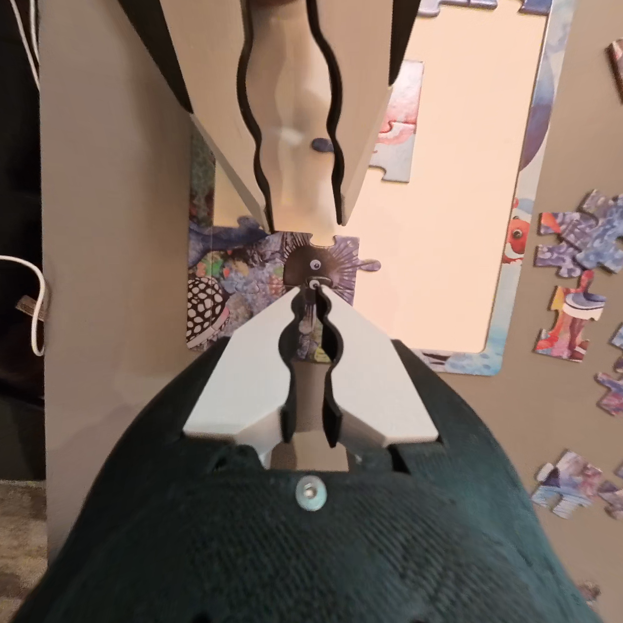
Find the distance between pixel <201, 247> and the camera. I need it in inches. Roughly is fine.
7

Find the distance between pixel <23, 387> and the camera. I need it in inches. Roughly is fine.
10

Find the distance between pixel <548, 443> and the camera. I need it in inches. Roughly is fine.
8

Find the distance between pixel <314, 418> and the camera. I need it in inches. Roughly is fine.
7

Find the distance between pixel <548, 455> and the camera. I need it in inches. Roughly is fine.
8

Find the distance between pixel <396, 249> and the camera. I need it in inches. Roughly is fine.
7

Let me know the depth of pixel <539, 435>. I need it in inches. Roughly is fine.
7

